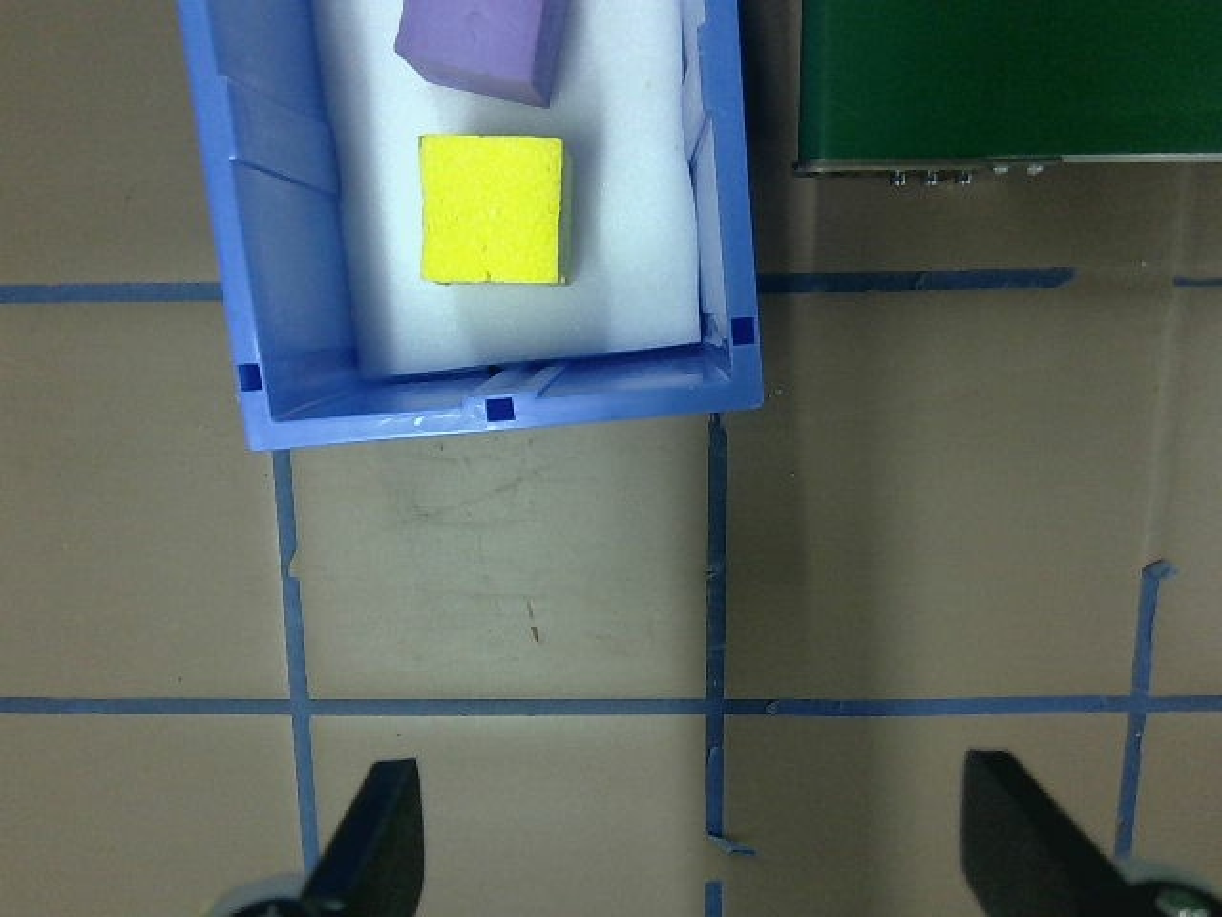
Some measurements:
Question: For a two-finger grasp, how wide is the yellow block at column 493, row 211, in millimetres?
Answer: My estimate is 62 mm.

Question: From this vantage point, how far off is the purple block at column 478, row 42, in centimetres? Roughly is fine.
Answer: I'd say 39 cm.

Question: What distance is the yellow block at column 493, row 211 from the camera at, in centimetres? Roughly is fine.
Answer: I'd say 39 cm.

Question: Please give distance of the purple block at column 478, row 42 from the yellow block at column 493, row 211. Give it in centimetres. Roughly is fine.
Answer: Approximately 7 cm.

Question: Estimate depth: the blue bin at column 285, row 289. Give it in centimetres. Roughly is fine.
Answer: Roughly 38 cm.

